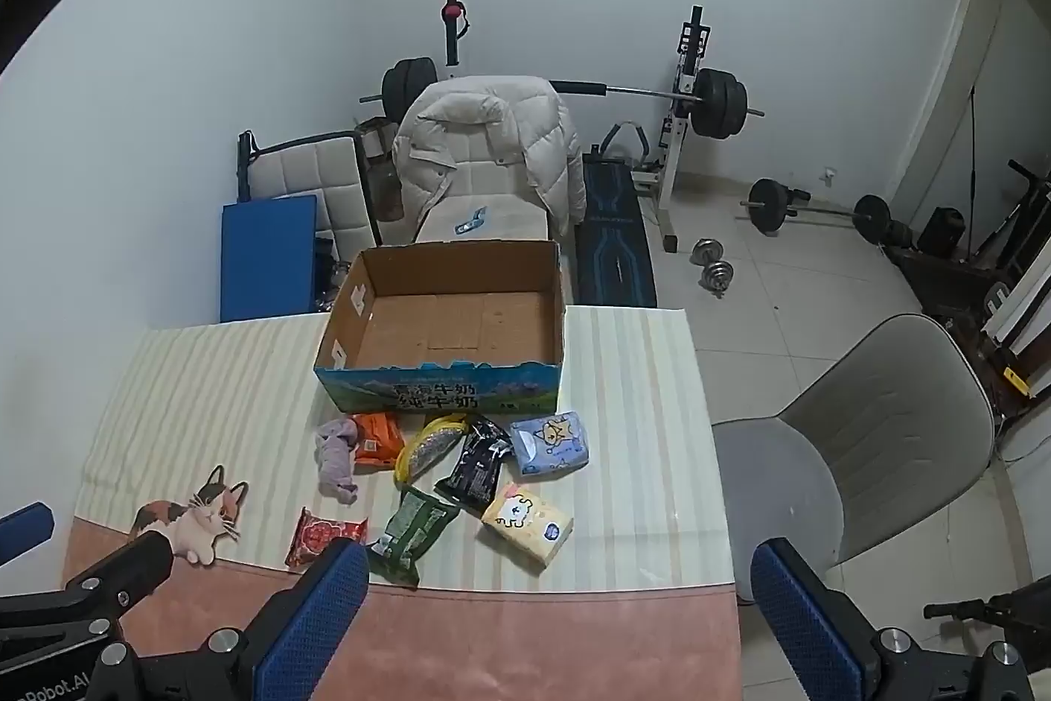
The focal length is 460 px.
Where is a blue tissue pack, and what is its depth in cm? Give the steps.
Position in the image: (550, 440)
Endpoints: (513, 454), (587, 439)
Span in the image = √((587 - 513)² + (454 - 439)²) = 76 px
True span ≈ 9.3 cm
Depth = focal length · true span / span in the image = 460 · 9.3 / 76 = 56.3 cm
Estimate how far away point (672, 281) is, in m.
1.760
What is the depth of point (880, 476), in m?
0.736
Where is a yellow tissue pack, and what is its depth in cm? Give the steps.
Position in the image: (526, 523)
Endpoints: (494, 498), (562, 544)
Span in the image = √((562 - 494)² + (544 - 498)²) = 82 px
True span ≈ 9.2 cm
Depth = focal length · true span / span in the image = 460 · 9.2 / 82 = 51.6 cm
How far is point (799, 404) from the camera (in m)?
0.916
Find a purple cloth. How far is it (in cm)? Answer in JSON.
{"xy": [336, 459], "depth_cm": 54.4}
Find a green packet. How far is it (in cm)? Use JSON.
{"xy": [409, 535], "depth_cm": 48.9}
